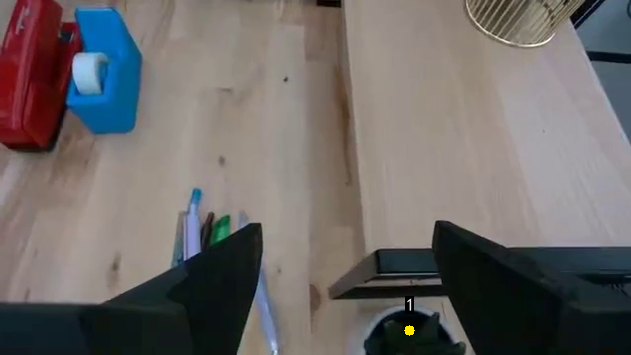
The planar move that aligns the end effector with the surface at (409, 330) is 5.3 centimeters to the right and 12.0 centimeters down.
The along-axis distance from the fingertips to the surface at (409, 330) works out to 7.4 centimeters.
